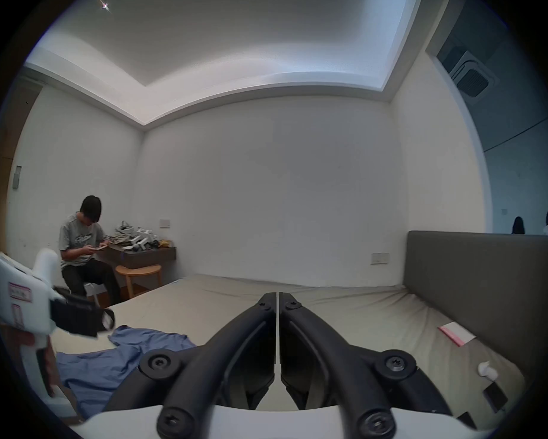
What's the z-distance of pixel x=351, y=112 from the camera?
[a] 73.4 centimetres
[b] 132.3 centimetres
b

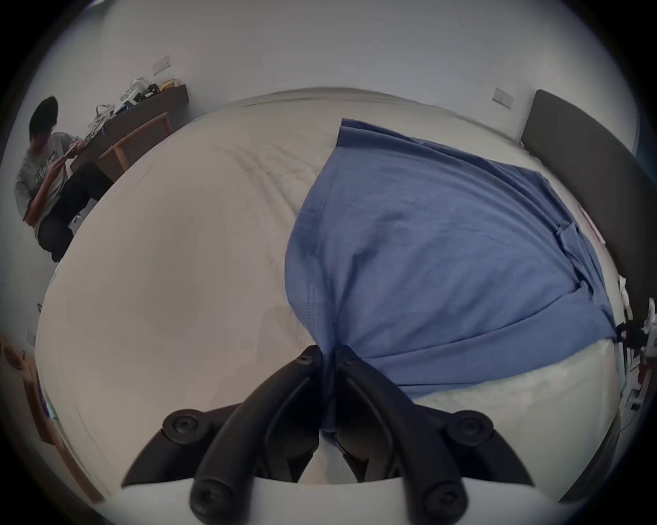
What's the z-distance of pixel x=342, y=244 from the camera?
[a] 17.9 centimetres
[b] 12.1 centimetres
a

